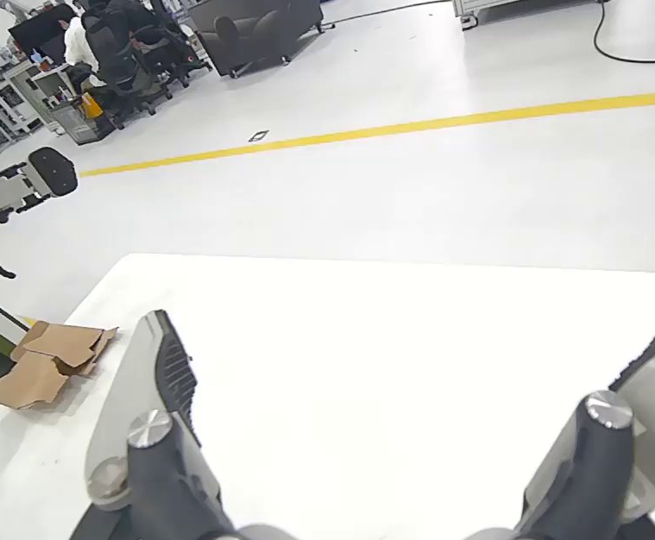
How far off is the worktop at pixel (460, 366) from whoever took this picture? I'd estimate 0.379 meters.
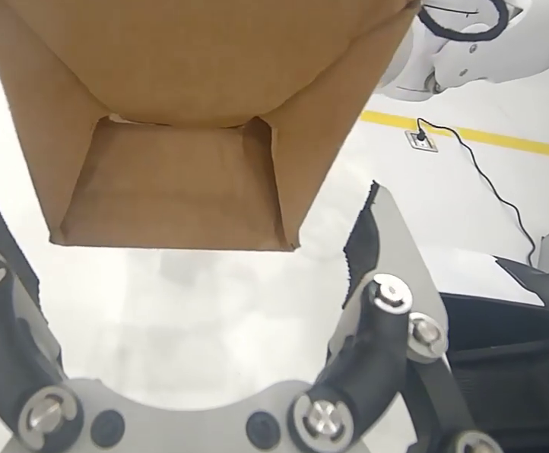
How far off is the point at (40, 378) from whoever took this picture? I'd estimate 0.061 meters.
